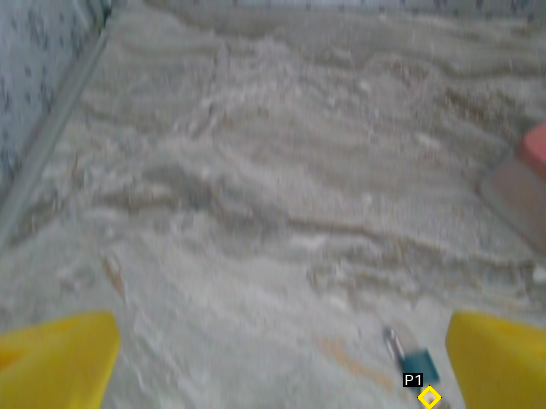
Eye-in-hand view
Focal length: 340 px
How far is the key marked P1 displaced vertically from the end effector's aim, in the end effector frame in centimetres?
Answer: down by 18
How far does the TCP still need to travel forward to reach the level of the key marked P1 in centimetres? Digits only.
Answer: 11
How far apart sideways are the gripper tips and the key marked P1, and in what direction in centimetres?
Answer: right by 12
